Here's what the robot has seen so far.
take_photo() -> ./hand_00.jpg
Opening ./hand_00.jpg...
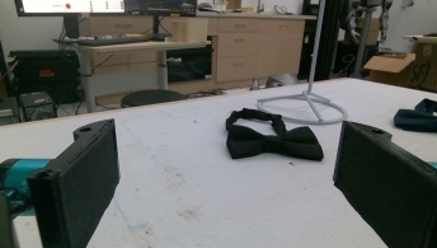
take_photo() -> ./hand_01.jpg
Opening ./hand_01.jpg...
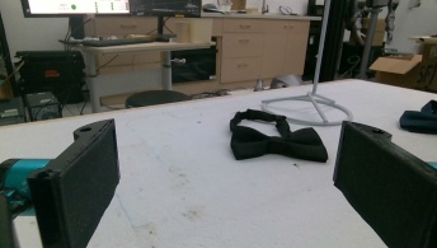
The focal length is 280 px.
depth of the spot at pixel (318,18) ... 339.3 cm
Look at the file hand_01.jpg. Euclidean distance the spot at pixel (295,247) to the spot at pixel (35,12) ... 164.3 cm
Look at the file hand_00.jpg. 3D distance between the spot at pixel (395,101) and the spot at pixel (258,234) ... 46.8 cm
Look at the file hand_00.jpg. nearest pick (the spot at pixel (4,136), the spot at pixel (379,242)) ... the spot at pixel (379,242)
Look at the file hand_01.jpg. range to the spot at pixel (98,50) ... 130.6 cm
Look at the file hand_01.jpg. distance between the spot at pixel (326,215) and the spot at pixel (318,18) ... 362.7 cm
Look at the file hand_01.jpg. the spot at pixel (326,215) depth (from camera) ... 21.3 cm
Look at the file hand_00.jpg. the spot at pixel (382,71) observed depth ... 207.7 cm
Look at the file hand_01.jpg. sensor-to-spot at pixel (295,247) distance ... 18.1 cm
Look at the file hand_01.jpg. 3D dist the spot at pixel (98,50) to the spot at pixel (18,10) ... 170.7 cm
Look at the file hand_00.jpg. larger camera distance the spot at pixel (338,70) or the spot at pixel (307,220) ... the spot at pixel (338,70)
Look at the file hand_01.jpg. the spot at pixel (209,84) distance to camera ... 298.9 cm
